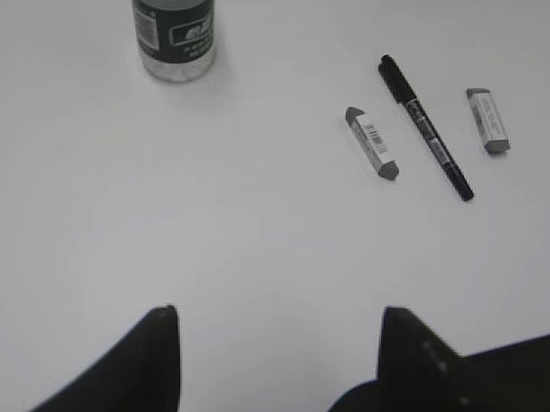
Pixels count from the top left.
[request] Could you estimate how far the bottle at (x=171, y=21) is from the camera?
[reply] 14.3 inches
[request] Estimate how far from the lens the eraser at (x=372, y=143) is.
[reply] 15.7 inches
[request] What distance is the pen at (x=425, y=126) from the camera at?
[reply] 16.6 inches
[request] What is the depth value of the surface at (x=429, y=359)?
[reply] 3.7 inches
